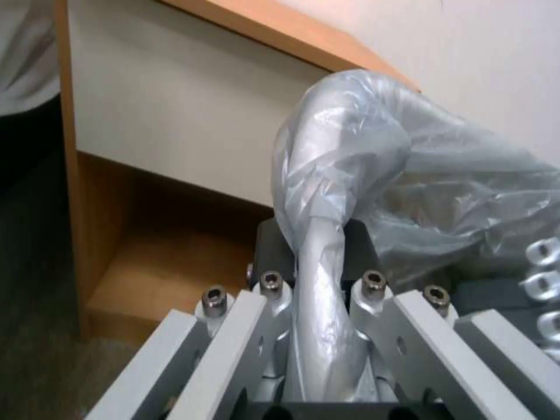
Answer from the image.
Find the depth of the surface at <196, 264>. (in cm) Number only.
56.7
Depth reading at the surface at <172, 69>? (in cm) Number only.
30.0
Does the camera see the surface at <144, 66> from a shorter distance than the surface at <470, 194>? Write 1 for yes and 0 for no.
0
